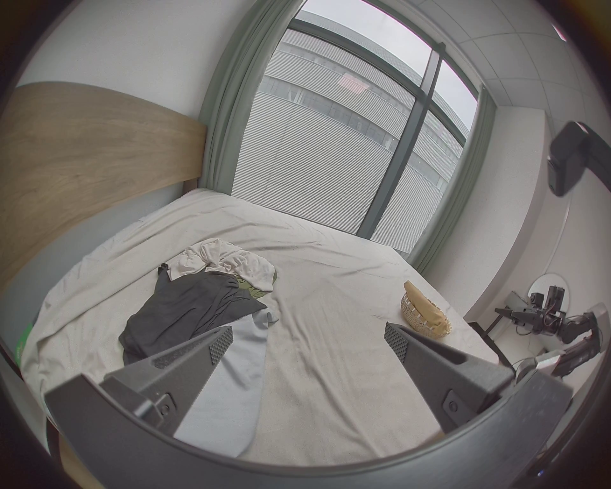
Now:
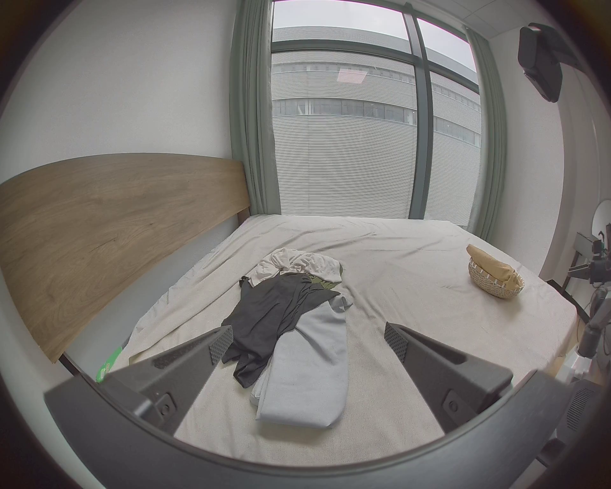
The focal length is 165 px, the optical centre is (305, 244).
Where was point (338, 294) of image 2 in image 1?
[264, 308]
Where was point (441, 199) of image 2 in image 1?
[391, 226]
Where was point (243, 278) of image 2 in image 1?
[163, 265]
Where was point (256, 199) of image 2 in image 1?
[208, 171]
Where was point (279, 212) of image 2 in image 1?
[229, 192]
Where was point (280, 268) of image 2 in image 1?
[207, 263]
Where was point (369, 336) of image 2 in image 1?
[289, 360]
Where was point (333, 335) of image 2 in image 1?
[250, 356]
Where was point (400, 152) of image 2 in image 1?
[368, 171]
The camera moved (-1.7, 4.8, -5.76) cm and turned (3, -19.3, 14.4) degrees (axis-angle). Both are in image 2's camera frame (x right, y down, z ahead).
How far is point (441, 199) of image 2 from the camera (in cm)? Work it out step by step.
Match in image 1: (391, 226)
Lens distortion: too large to triangulate
Depth by eye ≈ 131.5 cm
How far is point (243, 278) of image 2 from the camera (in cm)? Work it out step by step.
Match in image 1: (163, 265)
Lens distortion: too large to triangulate
Depth by eye ≈ 54.2 cm
